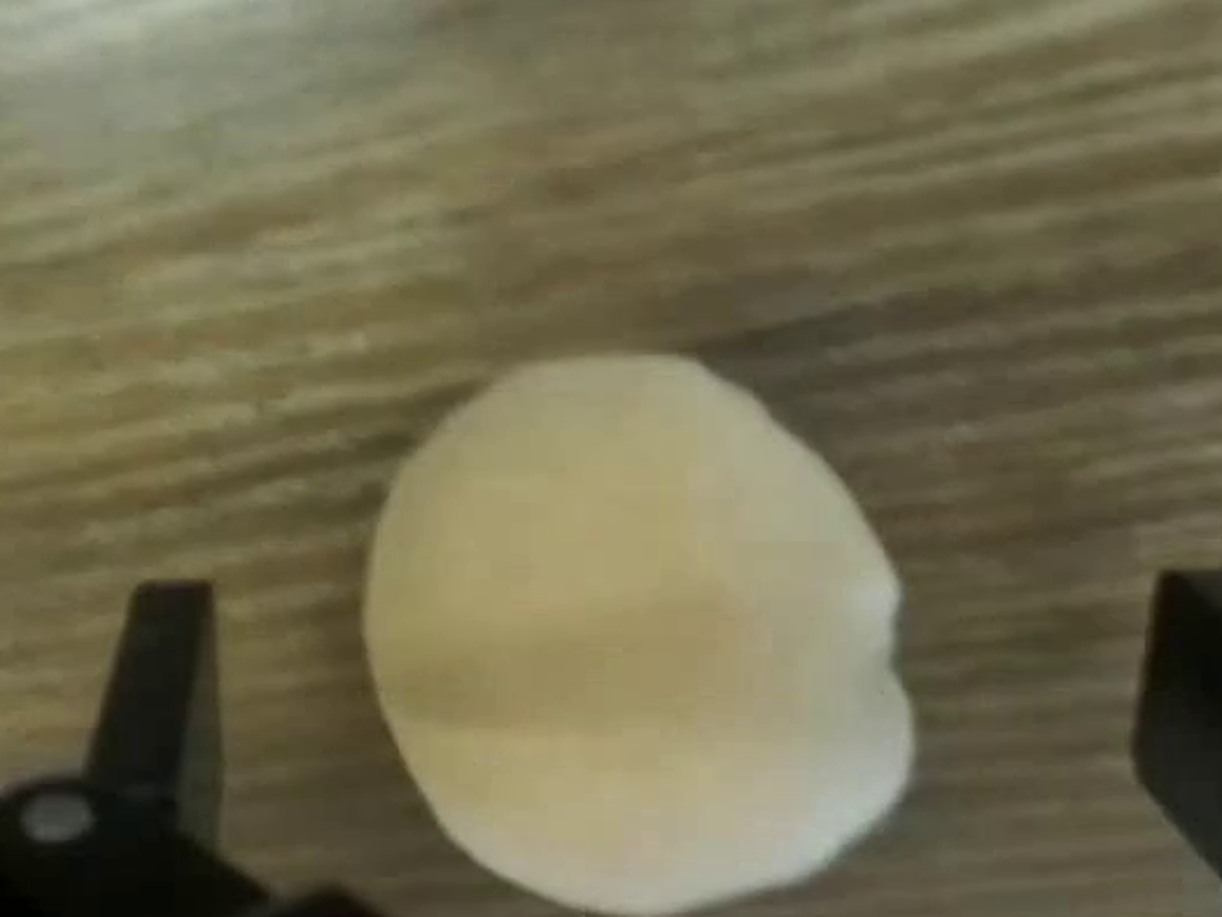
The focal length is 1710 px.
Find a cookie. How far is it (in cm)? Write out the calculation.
Location: (635, 635)
Opposite edges: (605, 355), (664, 915)
Size in the image = sqrt((664 - 605)^2 + (915 - 355)^2) = 563 px
True size ≈ 5.7 cm
Distance = focal length * true size / size in the image = 1710 * 5.7 / 563 = 17.3 cm
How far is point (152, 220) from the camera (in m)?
0.188
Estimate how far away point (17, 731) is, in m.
0.200
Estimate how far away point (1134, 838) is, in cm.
17.9
